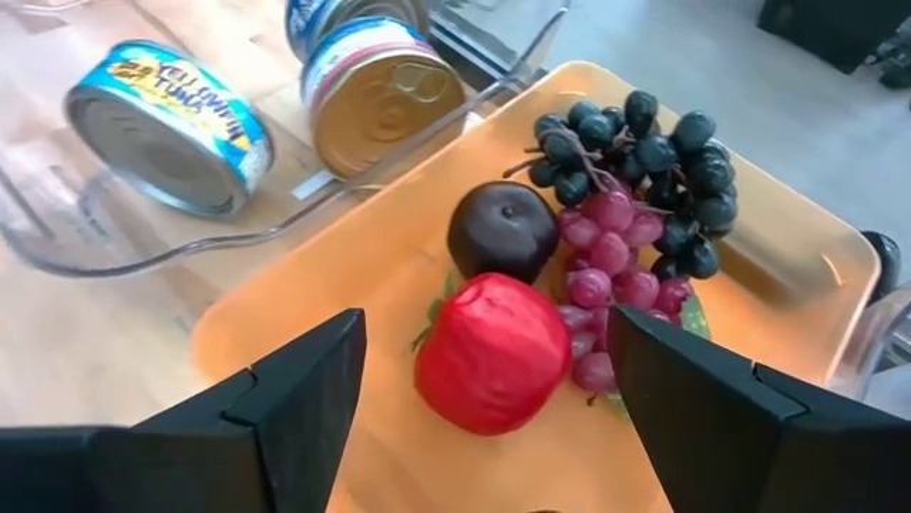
**Turn the image a quarter turn counterclockwise. Which of the red strawberry @ (491, 354) or the dark plum would then be further right?**
the red strawberry

**Hooking the orange tray @ (812, 235) and towing it rightward across the picture would take it which way, toward the centre or away from the centre?**
away from the centre

